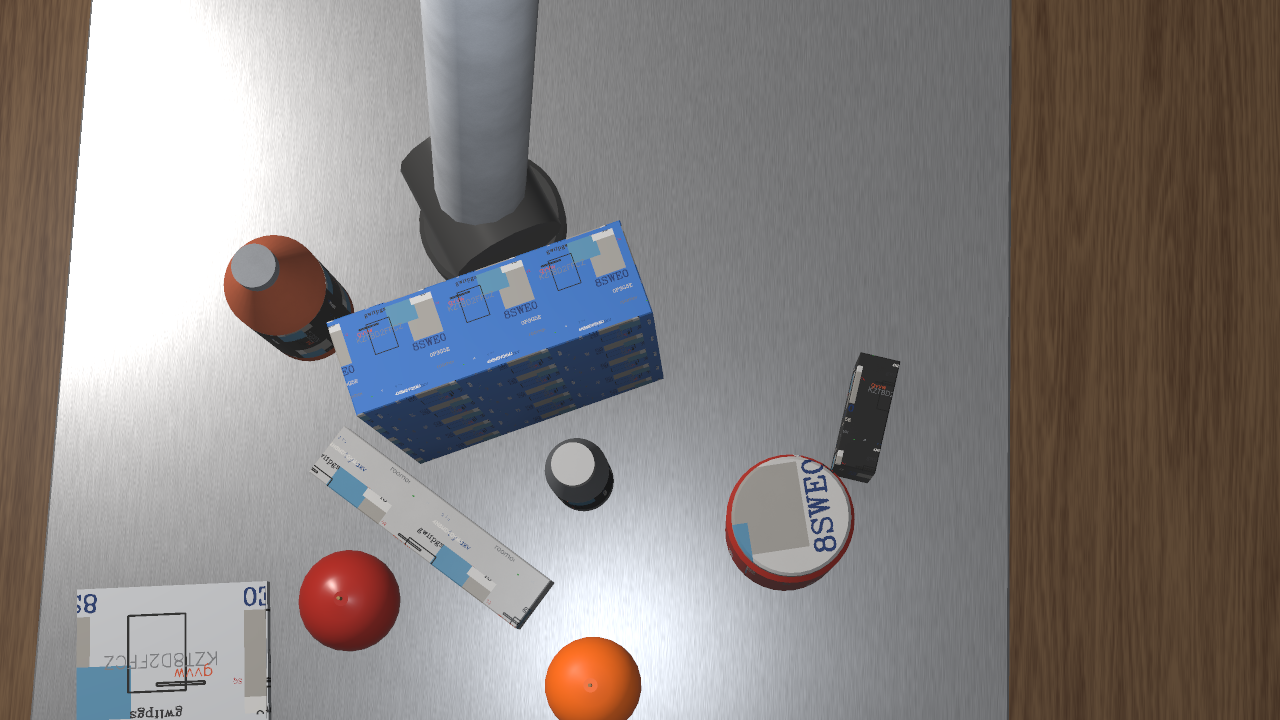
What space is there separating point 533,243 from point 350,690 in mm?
358

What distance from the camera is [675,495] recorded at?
1.450 meters

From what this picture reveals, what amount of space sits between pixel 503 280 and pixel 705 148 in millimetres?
333

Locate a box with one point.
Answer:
[865, 417]

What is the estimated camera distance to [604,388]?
4.645ft

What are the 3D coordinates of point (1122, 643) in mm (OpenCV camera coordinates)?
(538, 316, 2167)

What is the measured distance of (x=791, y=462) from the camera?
130.9 cm

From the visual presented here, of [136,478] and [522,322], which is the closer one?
[522,322]

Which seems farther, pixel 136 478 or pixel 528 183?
pixel 136 478

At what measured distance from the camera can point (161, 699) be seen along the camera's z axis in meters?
1.429

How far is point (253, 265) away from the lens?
4.266 feet

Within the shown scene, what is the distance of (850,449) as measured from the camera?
1.379 m

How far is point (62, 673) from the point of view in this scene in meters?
1.446

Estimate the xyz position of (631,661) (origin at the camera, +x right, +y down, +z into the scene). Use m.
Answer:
(-0.006, 0.216, 1.389)

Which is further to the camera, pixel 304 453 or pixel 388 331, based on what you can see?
pixel 304 453

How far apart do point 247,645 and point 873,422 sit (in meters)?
0.488

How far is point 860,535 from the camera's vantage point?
4.725 ft

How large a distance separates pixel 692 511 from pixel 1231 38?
1.164 m
